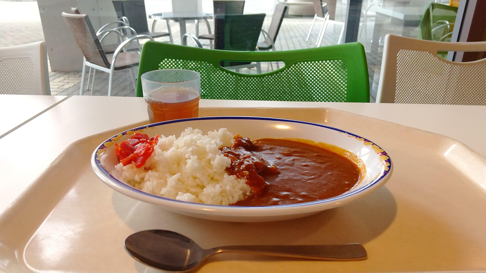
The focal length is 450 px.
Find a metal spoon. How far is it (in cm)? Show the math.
Pixel: (193, 254)
Edges: (125, 246), (366, 252)
Apparent size = √((366 - 125)² + (252 - 246)²) = 241 px
True size ≈ 17.7 cm
Depth = focal length × true size / apparent size = 450 × 17.7 / 241 = 33.0 cm
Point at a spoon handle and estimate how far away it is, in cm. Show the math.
Pixel: (303, 250)
Edges: (210, 249), (365, 252)
Apparent size = √((365 - 210)² + (252 - 249)²) = 155 px
True size ≈ 11.4 cm
Depth = focal length × true size / apparent size = 450 × 11.4 / 155 = 33.1 cm
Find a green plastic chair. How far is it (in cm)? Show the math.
Pixel: (270, 85)
Edges: (140, 64), (368, 79)
Apparent size = √((368 - 140)² + (79 - 64)²) = 228 px
True size ≈ 42.1 cm
Depth = focal length × true size / apparent size = 450 × 42.1 / 228 = 83.1 cm
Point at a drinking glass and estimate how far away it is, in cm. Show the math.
Pixel: (171, 94)
Edges: (143, 95), (200, 93)
Apparent size = √((200 - 143)² + (95 - 93)²) = 57 px
True size ≈ 6.9 cm
Depth = focal length × true size / apparent size = 450 × 6.9 / 57 = 54.5 cm
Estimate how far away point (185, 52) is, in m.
0.829
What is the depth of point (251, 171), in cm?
39.6
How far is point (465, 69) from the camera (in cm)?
87.2
